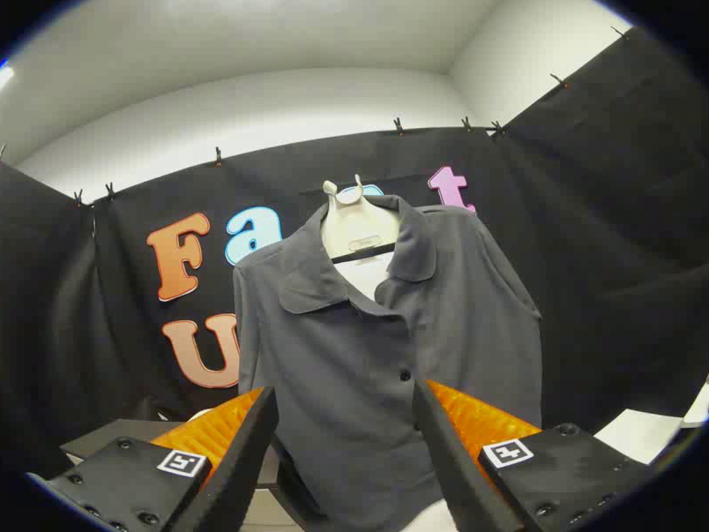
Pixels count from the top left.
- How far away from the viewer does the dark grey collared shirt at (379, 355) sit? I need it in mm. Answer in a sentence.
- The range from the camera to the dark grey collared shirt at (379, 355) is 375 millimetres.
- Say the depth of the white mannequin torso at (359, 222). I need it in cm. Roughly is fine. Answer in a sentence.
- The camera sees the white mannequin torso at (359, 222) at a depth of 45 centimetres.
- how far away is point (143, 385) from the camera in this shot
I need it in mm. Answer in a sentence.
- Point (143, 385) sits 901 millimetres from the camera.
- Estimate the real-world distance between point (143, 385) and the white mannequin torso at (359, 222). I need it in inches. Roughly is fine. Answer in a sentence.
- Between point (143, 385) and the white mannequin torso at (359, 222), the distance is 48 inches.
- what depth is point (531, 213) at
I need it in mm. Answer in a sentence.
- Measured from the camera, point (531, 213) is 1247 millimetres away.
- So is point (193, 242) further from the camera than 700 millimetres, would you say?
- Yes.
